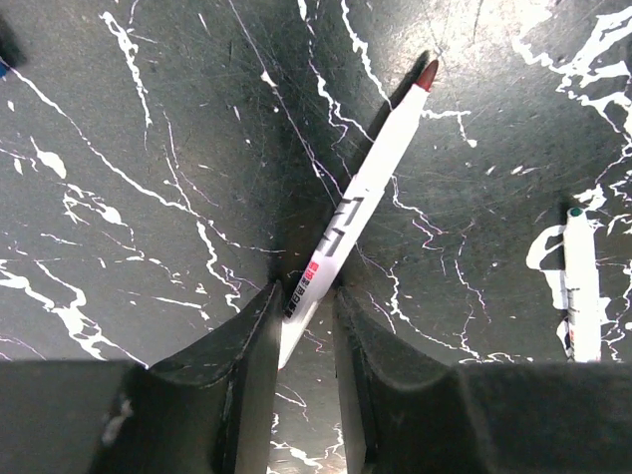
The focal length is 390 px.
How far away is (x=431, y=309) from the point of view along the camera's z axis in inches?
6.15

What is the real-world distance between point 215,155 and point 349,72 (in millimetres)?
44

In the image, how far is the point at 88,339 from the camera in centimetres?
16.8

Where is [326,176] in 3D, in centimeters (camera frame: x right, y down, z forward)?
(0.3, -1.8, 11.7)

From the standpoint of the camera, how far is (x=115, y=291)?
149mm

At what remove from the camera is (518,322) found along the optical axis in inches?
6.36

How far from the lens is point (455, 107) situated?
4.09 inches

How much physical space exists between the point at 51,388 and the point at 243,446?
0.157 feet

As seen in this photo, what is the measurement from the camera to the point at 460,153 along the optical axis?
112mm

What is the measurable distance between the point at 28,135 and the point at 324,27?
87 millimetres

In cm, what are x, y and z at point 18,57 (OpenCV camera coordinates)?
(-7.4, -4.4, 9.5)

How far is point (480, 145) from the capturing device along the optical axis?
0.11 metres

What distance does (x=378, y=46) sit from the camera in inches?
3.71

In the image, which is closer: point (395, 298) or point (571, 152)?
point (571, 152)

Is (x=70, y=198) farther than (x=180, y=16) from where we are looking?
Yes

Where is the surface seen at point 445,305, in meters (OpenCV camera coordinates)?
(0.051, 0.027, 0.154)

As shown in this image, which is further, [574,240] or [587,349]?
[587,349]

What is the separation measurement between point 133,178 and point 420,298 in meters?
0.11

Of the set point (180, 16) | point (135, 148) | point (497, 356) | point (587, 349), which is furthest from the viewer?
point (497, 356)

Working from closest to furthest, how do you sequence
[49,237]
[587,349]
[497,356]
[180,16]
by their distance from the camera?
[180,16] → [49,237] → [587,349] → [497,356]

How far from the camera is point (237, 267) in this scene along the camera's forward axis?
14.1 centimetres

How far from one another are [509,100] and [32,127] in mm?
130

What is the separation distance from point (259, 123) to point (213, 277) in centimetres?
6.3
